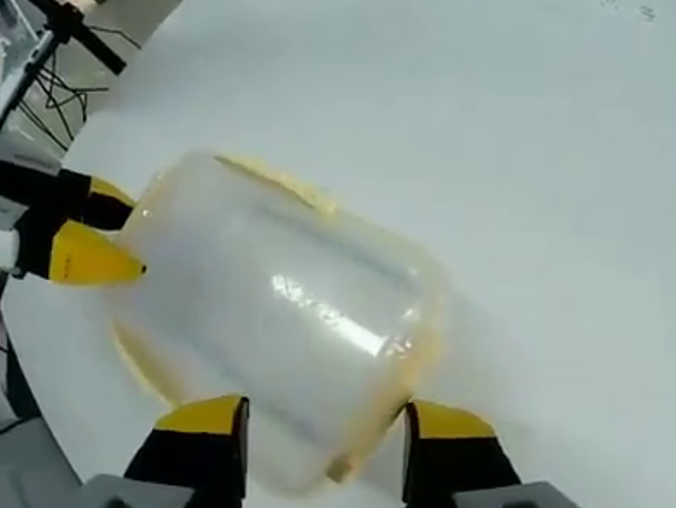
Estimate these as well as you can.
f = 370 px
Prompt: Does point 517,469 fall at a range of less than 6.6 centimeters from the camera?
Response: No

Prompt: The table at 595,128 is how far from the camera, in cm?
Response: 17.9 centimeters

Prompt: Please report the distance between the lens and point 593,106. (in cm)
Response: 18.3 centimeters

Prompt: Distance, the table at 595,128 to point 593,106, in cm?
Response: 2.0 centimeters

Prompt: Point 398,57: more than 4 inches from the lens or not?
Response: Yes

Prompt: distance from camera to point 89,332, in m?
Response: 0.282 meters

